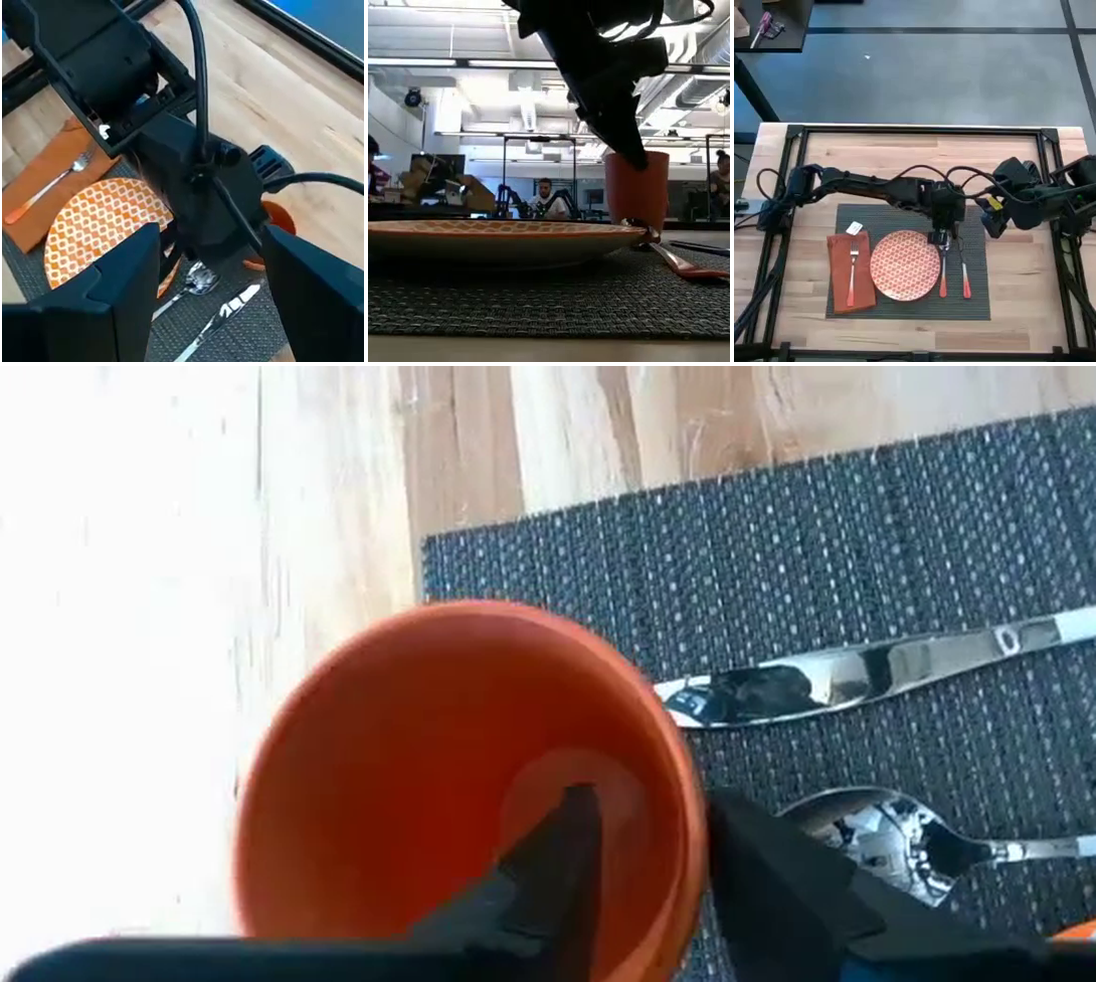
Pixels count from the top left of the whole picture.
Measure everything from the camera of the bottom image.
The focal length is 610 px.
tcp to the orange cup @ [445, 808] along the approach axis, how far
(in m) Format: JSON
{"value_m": 0.025}
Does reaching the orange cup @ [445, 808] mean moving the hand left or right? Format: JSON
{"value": "left"}
